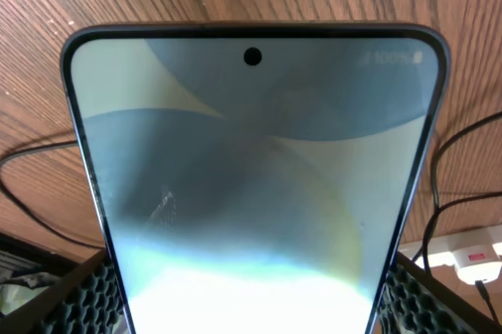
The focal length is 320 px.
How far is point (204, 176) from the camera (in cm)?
7.3
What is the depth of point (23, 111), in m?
0.23
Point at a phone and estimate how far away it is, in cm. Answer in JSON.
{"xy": [253, 125], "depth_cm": 6.7}
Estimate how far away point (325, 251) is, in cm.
8.2
